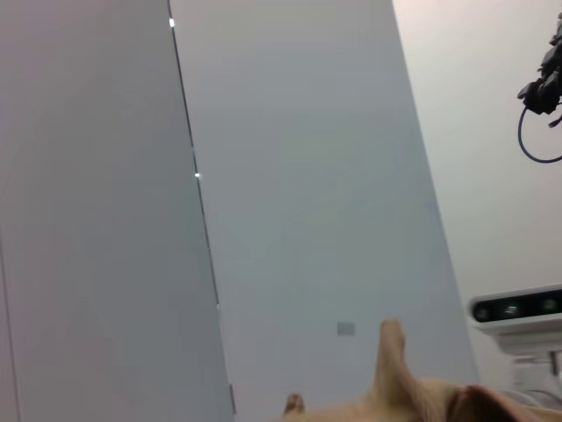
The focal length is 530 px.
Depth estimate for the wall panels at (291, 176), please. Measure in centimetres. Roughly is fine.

92 centimetres.

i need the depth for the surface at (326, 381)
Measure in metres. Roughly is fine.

0.87 metres.

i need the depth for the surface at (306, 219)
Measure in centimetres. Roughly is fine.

91 centimetres.

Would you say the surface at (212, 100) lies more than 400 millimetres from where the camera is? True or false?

True.

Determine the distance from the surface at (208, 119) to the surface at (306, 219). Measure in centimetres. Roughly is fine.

24 centimetres.

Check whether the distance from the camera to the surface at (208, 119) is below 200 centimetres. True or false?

True.

